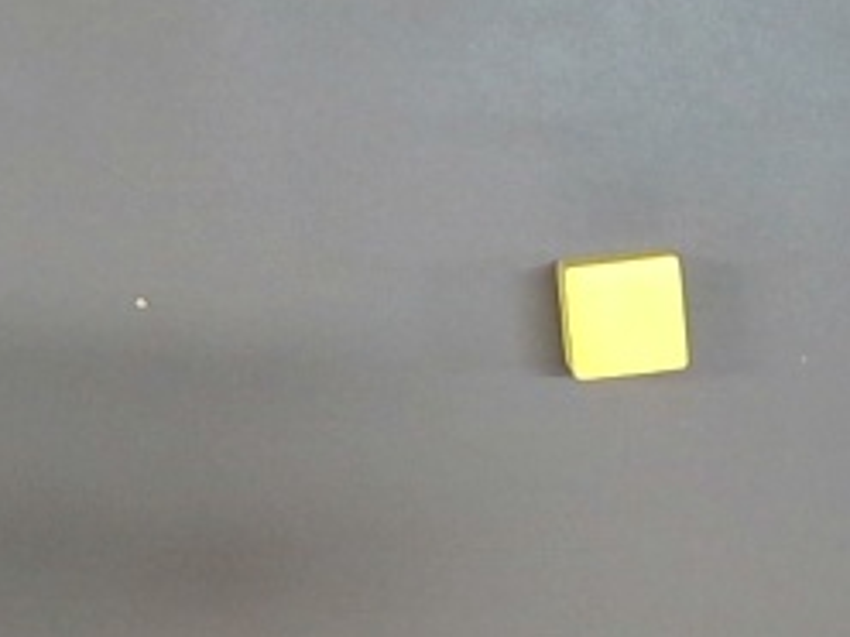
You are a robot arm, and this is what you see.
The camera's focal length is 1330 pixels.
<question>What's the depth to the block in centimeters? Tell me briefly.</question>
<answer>Approximately 57.0cm.</answer>
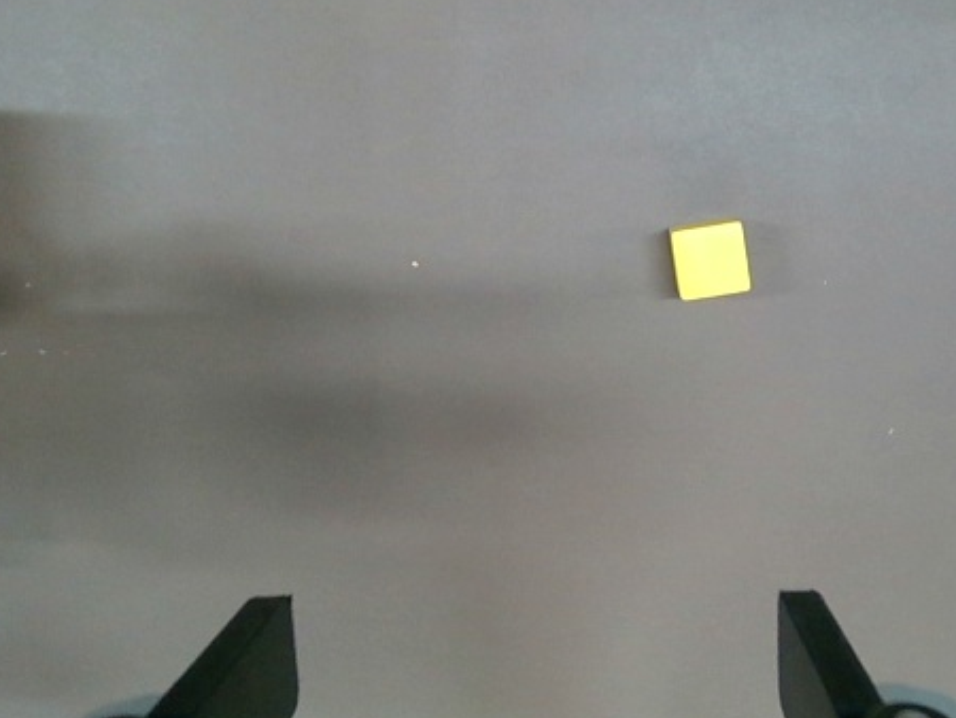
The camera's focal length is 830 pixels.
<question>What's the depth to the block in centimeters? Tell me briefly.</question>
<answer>Approximately 57.3cm.</answer>
